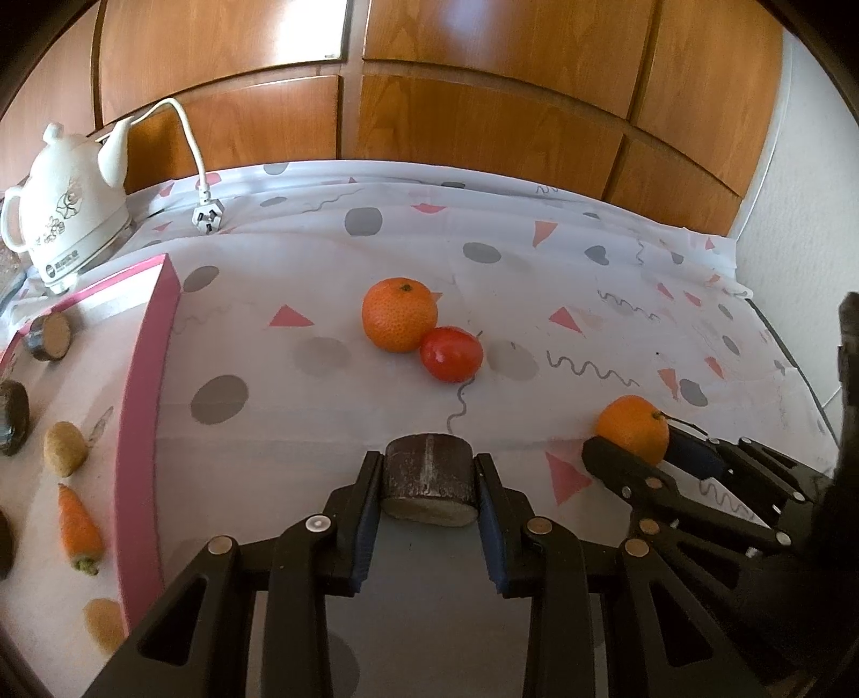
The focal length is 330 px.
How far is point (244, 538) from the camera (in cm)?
9.6
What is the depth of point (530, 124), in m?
0.318
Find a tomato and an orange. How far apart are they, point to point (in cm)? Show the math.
Tomato: pixel (451, 355), depth: about 15.1 cm
Orange: pixel (398, 311), depth: about 15.3 cm
Offset across the image: about 3.2 cm
Depth offset = 15.3 - 15.1 = 0.2 cm
Total distance = sqrt(offset across the image^2 + depth offset^2) = sqrt(3.2^2 + 0.2^2) = 3.2 cm
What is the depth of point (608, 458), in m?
0.127
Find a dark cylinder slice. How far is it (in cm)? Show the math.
Position in the image: (428, 473)
Opposite edges: (382, 478), (474, 481)
Size in pixels = sqrt((474 - 382)^2 + (481 - 478)^2) = 92 px
Physical size: about 2.9 cm
Distance = focal length * physical size / size in pixels = 330 * 2.9 / 92 = 10.4 cm
